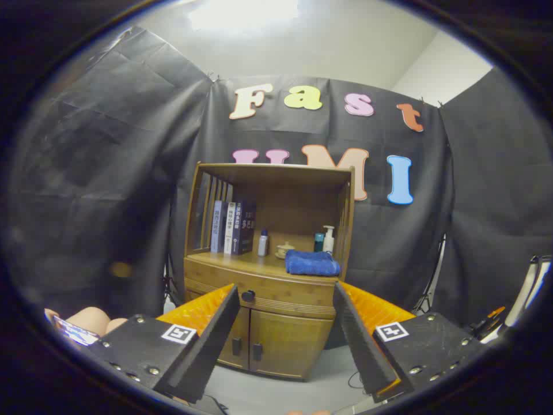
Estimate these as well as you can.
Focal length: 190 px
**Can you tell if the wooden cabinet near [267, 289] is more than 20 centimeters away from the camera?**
Yes

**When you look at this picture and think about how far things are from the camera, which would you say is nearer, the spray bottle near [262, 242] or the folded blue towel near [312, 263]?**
The folded blue towel

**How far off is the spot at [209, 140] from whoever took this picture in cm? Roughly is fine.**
101 centimeters

